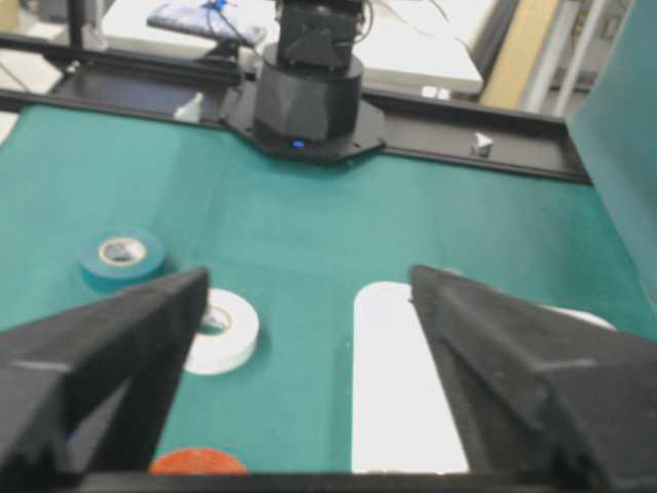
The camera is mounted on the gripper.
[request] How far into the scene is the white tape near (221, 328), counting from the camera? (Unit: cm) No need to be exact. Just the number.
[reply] 52
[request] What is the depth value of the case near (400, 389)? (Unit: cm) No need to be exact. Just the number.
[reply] 51
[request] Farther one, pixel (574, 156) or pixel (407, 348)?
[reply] pixel (574, 156)
